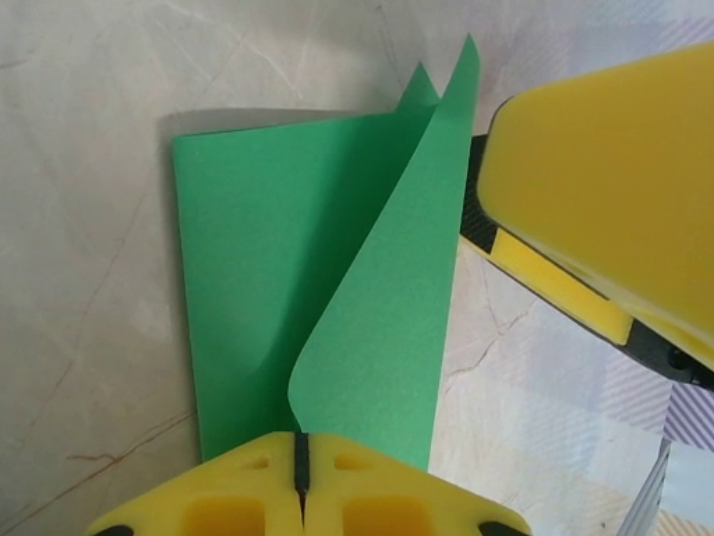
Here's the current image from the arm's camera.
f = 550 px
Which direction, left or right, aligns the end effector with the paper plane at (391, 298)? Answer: right
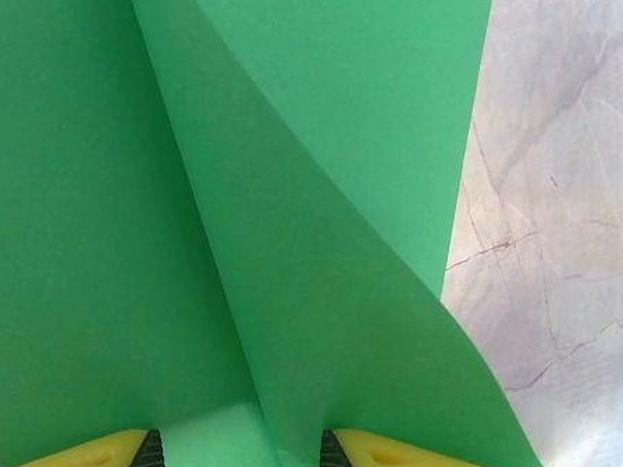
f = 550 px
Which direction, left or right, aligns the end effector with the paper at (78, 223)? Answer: left
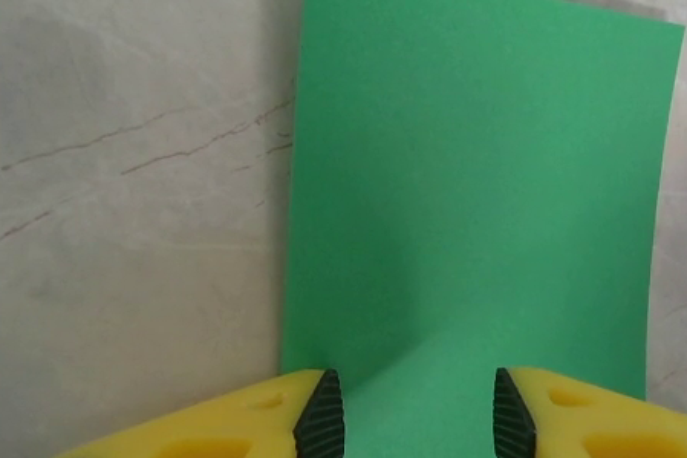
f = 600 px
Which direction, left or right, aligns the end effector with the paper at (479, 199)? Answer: right
